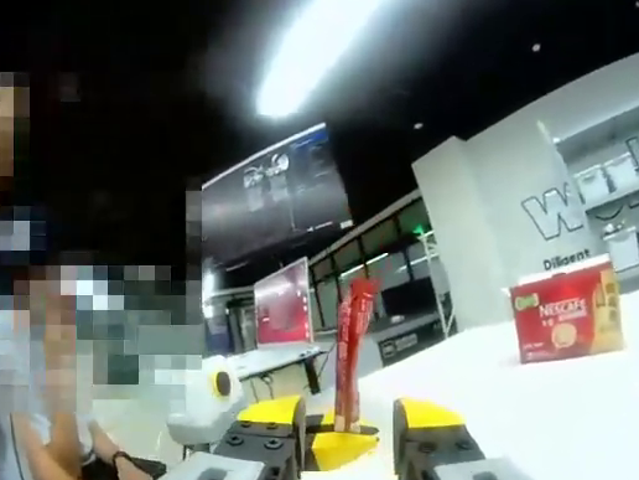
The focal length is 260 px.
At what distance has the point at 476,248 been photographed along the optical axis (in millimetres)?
2372

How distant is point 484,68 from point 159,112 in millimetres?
2775

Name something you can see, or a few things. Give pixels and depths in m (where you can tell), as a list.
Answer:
- box (564, 315): 0.317 m
- pouch (352, 354)

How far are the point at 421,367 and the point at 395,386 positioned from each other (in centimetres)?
15.1

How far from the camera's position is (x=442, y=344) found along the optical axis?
86.9 cm

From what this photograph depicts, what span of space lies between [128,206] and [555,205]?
181.19 inches

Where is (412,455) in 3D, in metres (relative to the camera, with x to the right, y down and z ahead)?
(0.026, 0.062, 0.053)

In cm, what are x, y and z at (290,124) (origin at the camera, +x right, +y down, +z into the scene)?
(-28.7, -106.8, 225.4)

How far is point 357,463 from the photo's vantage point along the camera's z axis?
0.25m

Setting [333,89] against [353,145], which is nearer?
[333,89]

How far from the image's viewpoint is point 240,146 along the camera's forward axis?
237.5 cm

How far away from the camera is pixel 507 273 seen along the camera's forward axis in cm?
217.6

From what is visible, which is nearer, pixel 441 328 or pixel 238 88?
pixel 238 88

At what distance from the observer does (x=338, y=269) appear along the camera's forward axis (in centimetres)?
516.4

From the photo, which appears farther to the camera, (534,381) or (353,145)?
(353,145)

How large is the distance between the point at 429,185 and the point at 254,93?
2165 millimetres

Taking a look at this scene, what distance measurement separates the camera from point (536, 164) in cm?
189.7

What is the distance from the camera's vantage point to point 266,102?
5.948 feet
